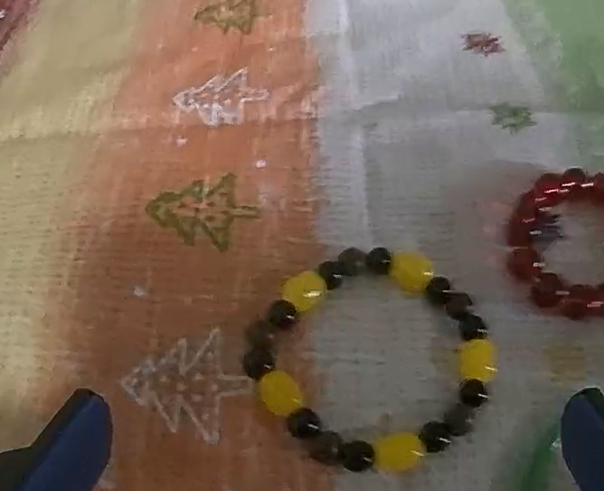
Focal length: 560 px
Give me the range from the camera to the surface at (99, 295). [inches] 8
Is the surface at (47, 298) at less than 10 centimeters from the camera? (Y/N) N
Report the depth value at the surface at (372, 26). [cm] 28
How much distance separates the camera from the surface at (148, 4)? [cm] 30
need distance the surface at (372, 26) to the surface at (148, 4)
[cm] 13
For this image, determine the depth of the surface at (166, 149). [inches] 9
